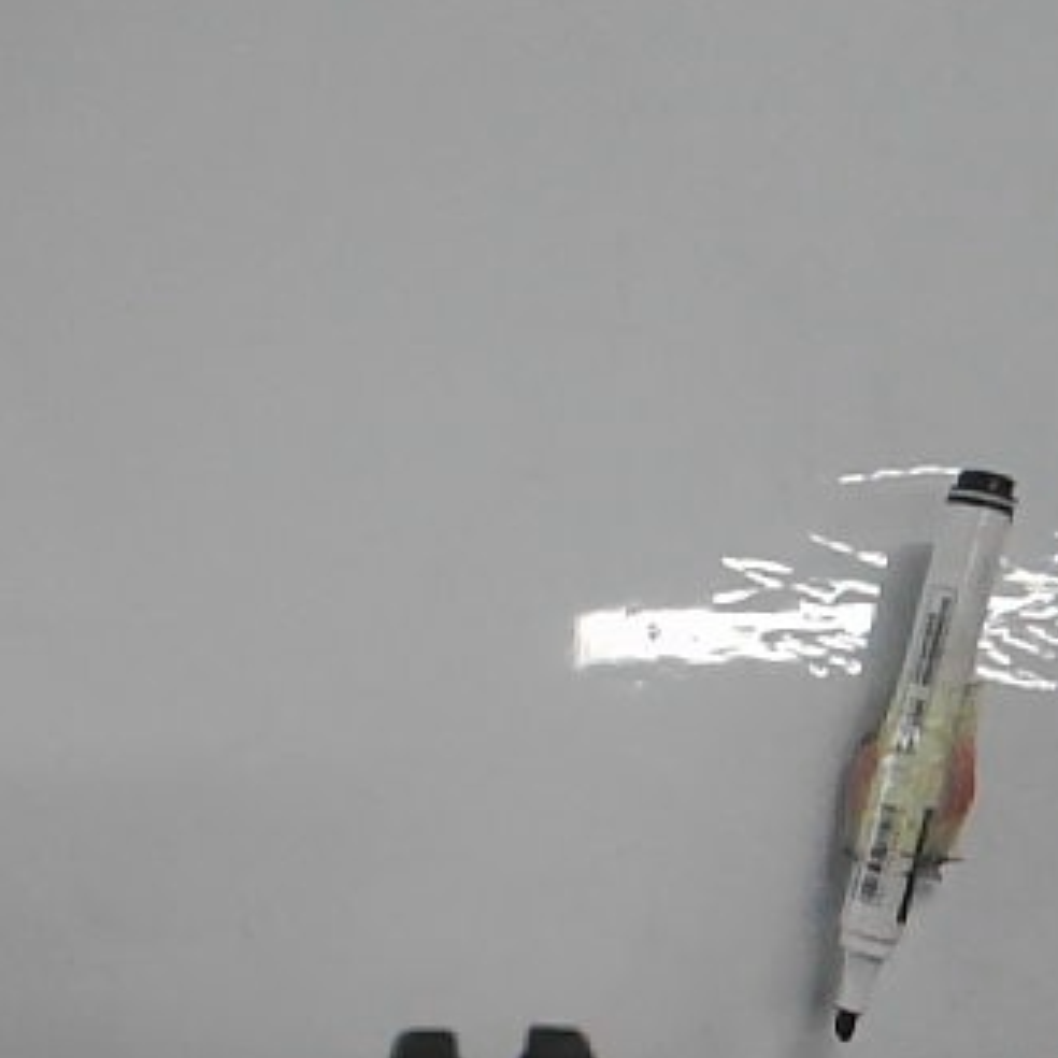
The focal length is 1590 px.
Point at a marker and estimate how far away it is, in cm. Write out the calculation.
Position in the image: (914, 772)
Edge pixels: (836, 996), (1012, 497)
Apparent size = √((1012 − 836)² + (996 − 497)²) = 529 px
True size ≈ 12.2 cm
Depth = focal length × true size ÷ apparent size = 1590 × 12.2 ÷ 529 = 36.7 cm
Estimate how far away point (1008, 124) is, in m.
0.392
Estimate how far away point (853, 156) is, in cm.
39.3
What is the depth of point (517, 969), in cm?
38.8
